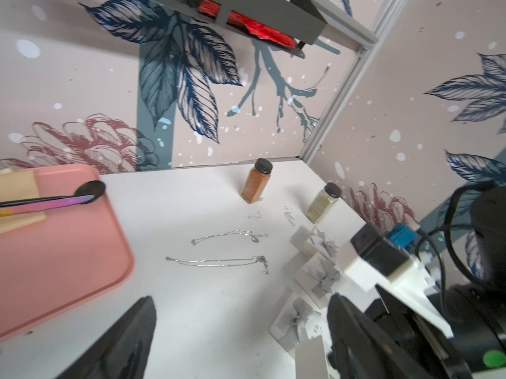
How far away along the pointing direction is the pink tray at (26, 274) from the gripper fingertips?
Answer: 5.5 inches
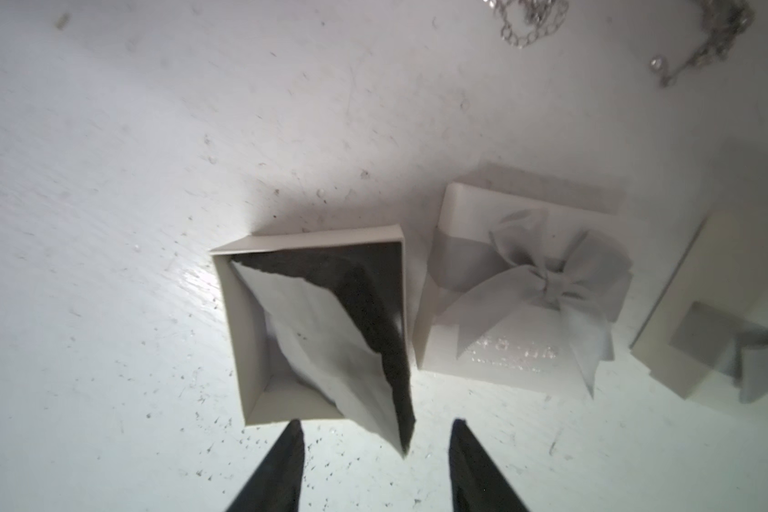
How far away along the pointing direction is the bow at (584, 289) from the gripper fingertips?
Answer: 1.5 inches
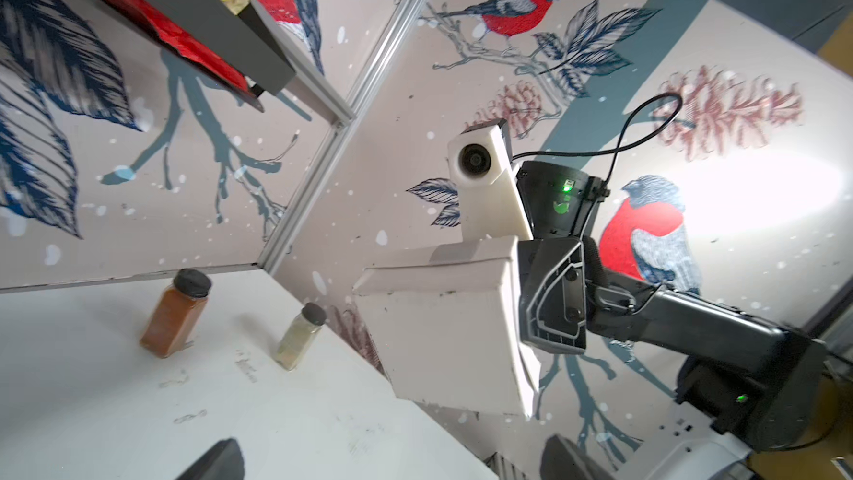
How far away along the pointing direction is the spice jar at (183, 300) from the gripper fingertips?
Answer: 11.1 inches
